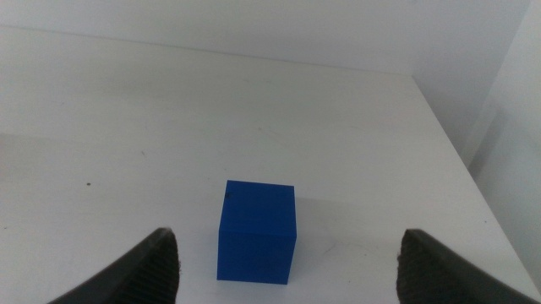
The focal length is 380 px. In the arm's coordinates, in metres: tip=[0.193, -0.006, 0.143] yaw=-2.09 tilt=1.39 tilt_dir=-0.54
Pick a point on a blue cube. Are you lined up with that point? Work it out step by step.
Blue cube: pixel (256, 230)
Spot straight below the gripper: below the picture
Offset right in the picture ≈ -0.008 m
Offset up in the picture ≈ 0.096 m
Picture right, in the arm's axes = (cos(yaw), sin(yaw)) = (cos(-2.09), sin(-2.09)) = (-0.496, -0.868)
Picture up, in the arm's axes = (-sin(yaw), cos(yaw)) = (0.868, -0.496)
Move = offset right × picture right + offset up × picture up = -0.008 × (-0.496, -0.868) + 0.096 × (0.868, -0.496) = (0.087, -0.041) m
Goal = tip + move = (0.193, -0.006) + (0.087, -0.041) = (0.280, -0.047) m
Distance to move = √(0.087² + (-0.041)²) = 0.096 m
Lined up (within 0.02 m)? 0.096 ≥ 0.02, so no
